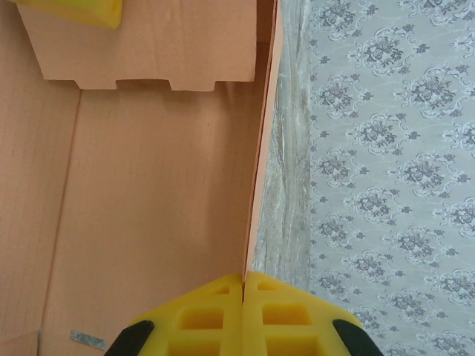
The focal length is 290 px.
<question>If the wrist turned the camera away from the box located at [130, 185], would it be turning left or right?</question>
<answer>right</answer>
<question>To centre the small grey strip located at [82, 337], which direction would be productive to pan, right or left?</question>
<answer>left</answer>
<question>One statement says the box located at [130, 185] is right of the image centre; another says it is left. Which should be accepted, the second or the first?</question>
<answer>the second</answer>
